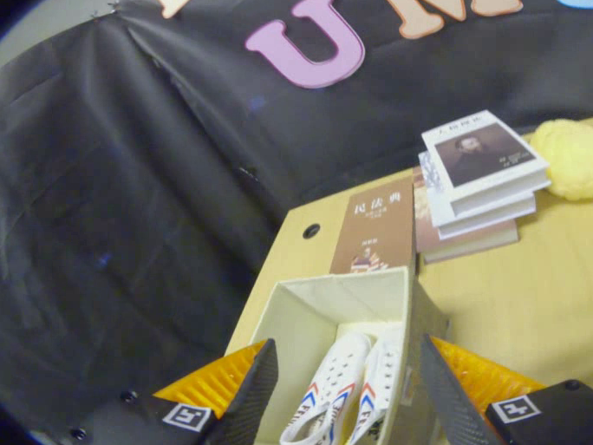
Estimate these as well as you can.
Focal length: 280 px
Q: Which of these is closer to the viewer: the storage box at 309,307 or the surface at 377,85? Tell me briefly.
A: the storage box at 309,307
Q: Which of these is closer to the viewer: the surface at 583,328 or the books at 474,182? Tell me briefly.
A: the surface at 583,328
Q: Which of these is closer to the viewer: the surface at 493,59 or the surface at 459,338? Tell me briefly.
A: the surface at 459,338
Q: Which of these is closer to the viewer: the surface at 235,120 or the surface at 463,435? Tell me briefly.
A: the surface at 463,435
